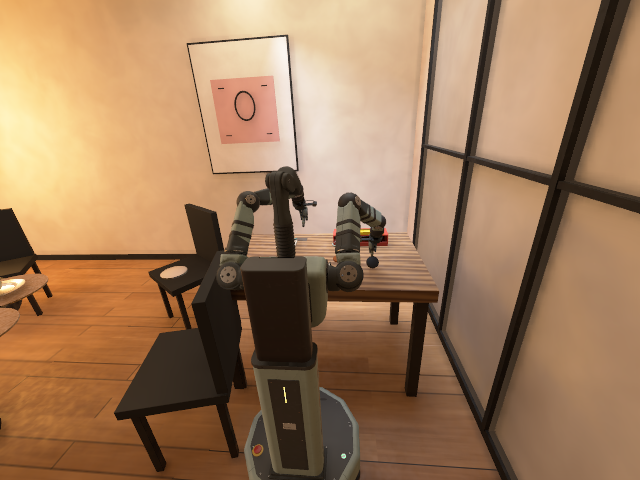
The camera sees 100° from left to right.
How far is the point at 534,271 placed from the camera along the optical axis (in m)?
1.022

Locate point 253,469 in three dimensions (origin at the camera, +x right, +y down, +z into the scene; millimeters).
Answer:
(-274, 947, 1116)

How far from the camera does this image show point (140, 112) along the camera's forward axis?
2894mm

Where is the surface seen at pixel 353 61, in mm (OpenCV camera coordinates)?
(316, -1682, 2549)

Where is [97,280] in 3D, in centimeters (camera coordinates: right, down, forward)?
(-259.0, 47.2, 315.0)

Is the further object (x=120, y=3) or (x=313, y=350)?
(x=120, y=3)

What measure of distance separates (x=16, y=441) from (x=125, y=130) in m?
2.795

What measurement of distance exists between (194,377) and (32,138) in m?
3.747

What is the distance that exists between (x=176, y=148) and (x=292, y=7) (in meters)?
1.819

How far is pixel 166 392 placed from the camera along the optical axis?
1.202 meters

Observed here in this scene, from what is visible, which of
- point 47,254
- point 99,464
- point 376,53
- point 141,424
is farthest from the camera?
point 47,254

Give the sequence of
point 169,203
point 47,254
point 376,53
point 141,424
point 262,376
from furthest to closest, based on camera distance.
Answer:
point 47,254, point 169,203, point 376,53, point 141,424, point 262,376

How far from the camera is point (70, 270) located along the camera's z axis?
3.421 metres

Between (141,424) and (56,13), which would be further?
(56,13)

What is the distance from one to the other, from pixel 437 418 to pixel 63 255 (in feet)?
15.620

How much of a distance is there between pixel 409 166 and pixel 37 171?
4.378 meters

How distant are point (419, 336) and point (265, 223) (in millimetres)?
2296

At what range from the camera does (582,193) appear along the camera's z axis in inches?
31.51

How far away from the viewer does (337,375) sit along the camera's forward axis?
1.802 metres

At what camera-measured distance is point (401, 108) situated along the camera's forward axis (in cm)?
266.9

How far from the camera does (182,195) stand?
3227mm

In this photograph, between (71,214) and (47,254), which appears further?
(47,254)

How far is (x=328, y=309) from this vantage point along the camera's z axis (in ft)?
8.033
